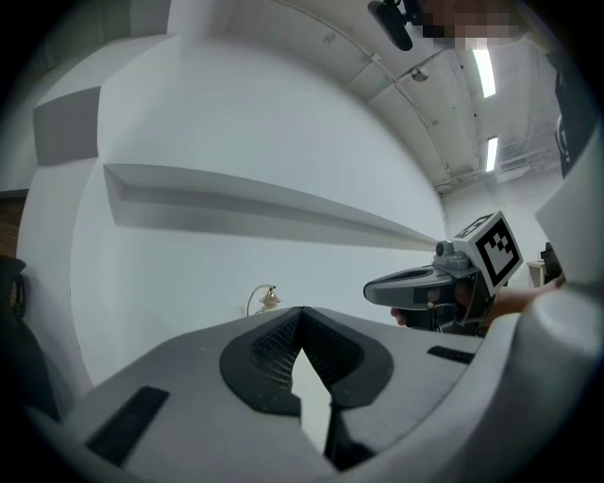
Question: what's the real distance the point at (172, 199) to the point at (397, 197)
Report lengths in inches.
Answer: 54.9

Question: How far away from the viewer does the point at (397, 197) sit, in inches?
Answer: 39.1

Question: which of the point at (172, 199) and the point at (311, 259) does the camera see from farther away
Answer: point at (311, 259)

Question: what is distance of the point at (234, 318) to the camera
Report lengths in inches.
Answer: 18.1

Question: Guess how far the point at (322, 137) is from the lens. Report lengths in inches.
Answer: 24.5

